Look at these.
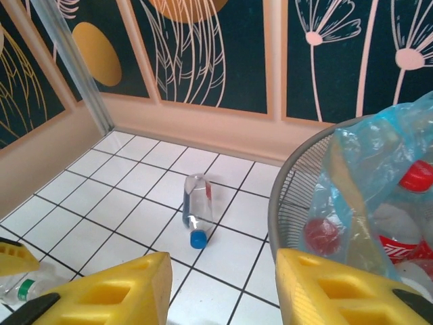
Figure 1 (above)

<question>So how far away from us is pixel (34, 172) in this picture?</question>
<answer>Approx. 29.9 inches</answer>
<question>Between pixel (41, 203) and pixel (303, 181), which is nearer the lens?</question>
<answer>Pixel (303, 181)</answer>
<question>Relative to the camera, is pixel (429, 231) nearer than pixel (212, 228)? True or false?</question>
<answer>True</answer>
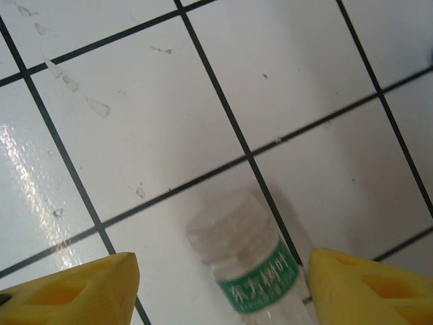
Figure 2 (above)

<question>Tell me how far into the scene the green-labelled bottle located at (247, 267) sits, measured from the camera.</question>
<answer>Approx. 4.7 inches</answer>
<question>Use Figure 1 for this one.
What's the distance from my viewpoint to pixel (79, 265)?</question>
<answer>Approx. 20.3 inches</answer>
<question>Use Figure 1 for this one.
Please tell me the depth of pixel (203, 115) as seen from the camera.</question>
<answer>Approx. 27.6 inches</answer>
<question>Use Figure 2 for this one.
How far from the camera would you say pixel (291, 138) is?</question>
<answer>Approx. 6.7 inches</answer>
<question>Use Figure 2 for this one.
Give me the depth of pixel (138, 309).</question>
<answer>Approx. 6.3 inches</answer>
